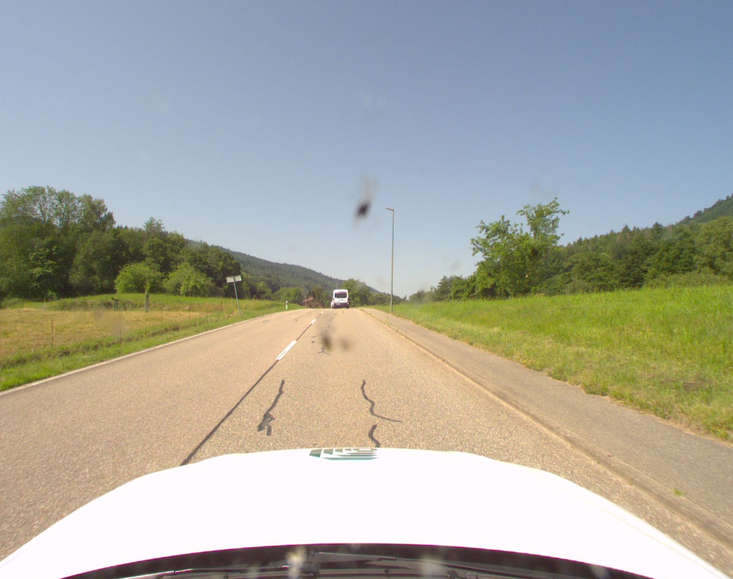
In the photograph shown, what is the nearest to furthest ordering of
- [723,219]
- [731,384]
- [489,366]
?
[731,384], [489,366], [723,219]

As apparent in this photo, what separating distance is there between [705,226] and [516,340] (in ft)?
251

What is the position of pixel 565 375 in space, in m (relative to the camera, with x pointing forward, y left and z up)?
(7.22, -3.28, -1.43)

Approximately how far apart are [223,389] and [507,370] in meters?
5.13

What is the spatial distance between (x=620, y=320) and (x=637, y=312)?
0.66m

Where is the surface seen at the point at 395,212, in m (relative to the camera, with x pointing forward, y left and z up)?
(30.77, -1.93, 5.61)

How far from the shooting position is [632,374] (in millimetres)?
6246

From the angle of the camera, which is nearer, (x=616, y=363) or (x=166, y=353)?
(x=616, y=363)

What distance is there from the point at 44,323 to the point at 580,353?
723 inches

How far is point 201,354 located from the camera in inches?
406

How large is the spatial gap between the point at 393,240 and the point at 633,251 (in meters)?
70.4

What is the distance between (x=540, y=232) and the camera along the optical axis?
88.2 ft

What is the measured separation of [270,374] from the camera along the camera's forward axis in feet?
25.3

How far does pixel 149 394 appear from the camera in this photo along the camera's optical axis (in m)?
6.14

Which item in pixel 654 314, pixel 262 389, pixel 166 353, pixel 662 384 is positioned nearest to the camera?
pixel 662 384

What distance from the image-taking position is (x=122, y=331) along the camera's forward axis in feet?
50.2

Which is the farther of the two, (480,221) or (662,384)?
(480,221)

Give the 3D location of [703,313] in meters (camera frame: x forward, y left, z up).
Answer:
(7.68, -5.81, -0.42)

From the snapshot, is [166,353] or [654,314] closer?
[654,314]

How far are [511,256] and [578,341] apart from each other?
21203mm

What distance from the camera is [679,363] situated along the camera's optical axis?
6162mm

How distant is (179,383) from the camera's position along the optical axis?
6914 millimetres

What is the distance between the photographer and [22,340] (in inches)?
444
